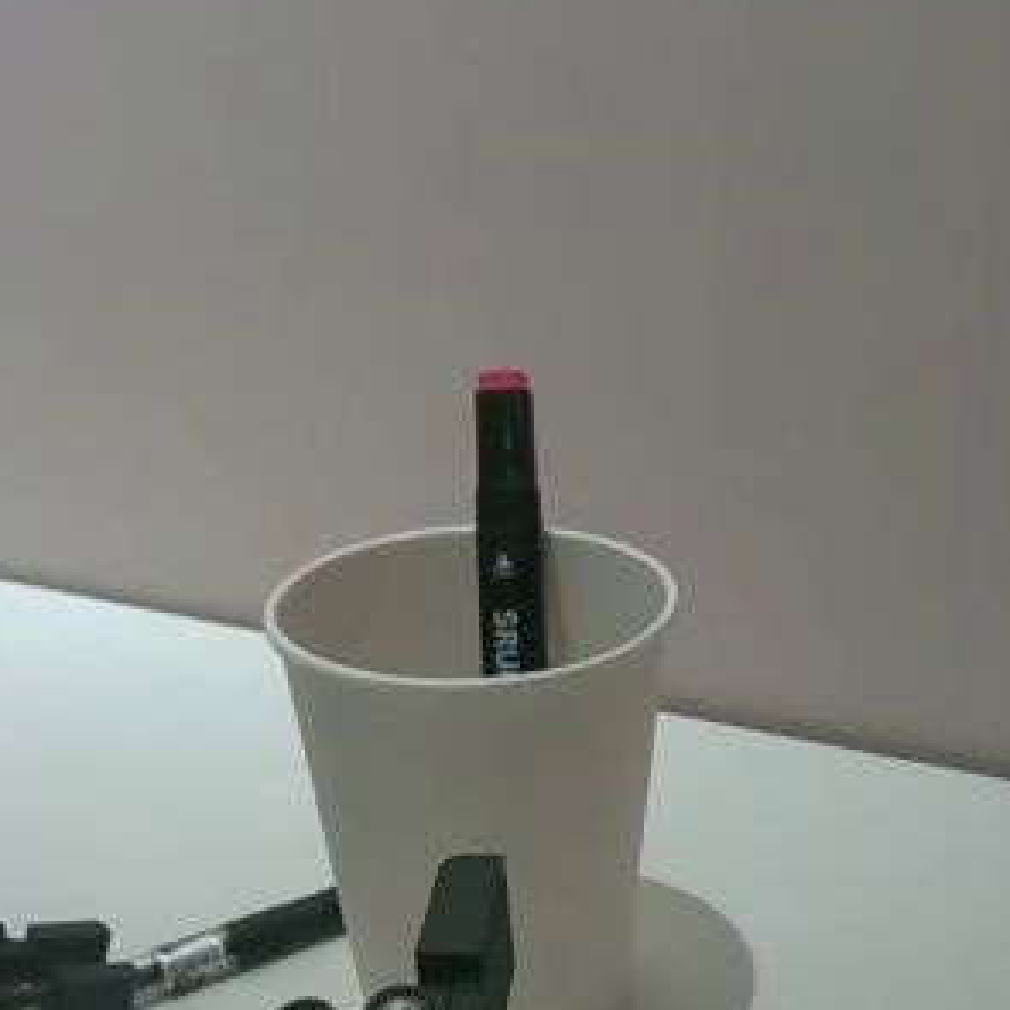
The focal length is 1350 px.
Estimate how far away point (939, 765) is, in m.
0.46
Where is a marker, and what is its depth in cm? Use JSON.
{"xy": [511, 525], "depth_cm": 31.4}
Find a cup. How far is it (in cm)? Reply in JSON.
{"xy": [436, 758], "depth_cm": 26.1}
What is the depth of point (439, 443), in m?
0.48
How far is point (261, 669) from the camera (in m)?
0.51
